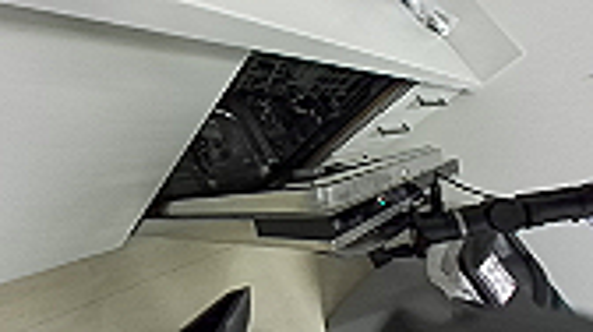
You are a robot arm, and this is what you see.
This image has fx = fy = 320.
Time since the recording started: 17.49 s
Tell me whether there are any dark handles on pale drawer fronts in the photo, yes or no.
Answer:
yes
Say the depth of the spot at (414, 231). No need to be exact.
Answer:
25 in.
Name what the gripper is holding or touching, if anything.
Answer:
the edge of an open appliance door, it seems
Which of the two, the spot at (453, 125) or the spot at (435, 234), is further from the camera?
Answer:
The spot at (453, 125).
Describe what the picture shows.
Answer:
A tilted, blurry view shows a black robotic arm by the open door of a dark-interiored appliance that looks like a dishwasher, set among pale cabinets.
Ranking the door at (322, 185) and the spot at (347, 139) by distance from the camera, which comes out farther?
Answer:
The spot at (347, 139).
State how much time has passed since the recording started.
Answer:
17.49 s
